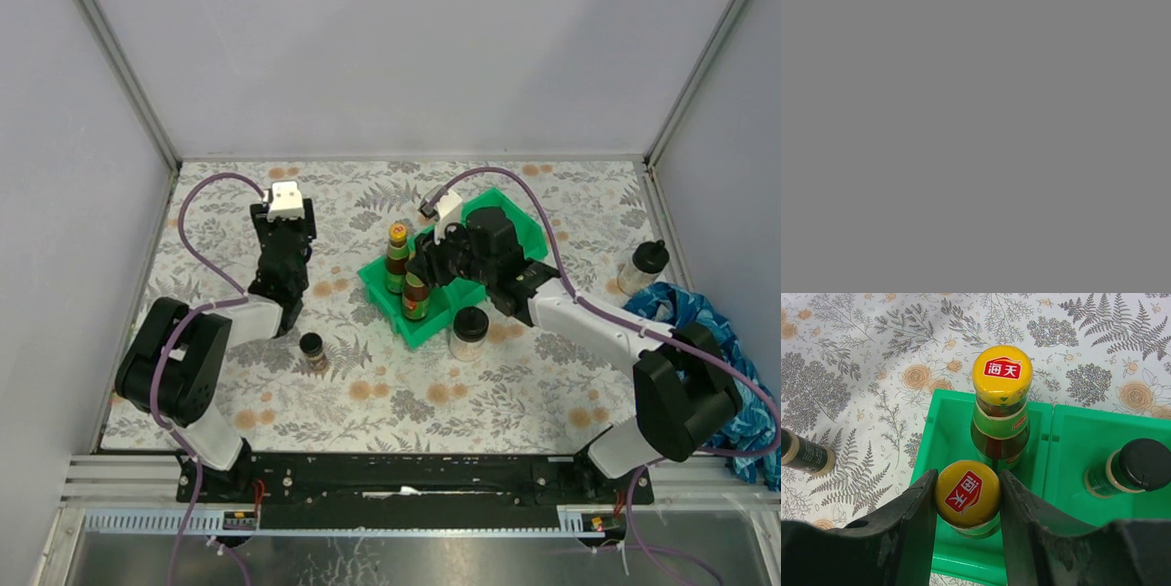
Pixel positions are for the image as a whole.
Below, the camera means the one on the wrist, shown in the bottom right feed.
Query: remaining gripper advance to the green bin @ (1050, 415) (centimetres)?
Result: 9.8 centimetres
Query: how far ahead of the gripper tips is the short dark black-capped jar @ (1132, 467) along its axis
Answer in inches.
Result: 1.3 inches
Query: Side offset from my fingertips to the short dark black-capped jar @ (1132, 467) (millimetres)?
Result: right: 125 millimetres
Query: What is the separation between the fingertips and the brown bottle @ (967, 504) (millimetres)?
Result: 35 millimetres
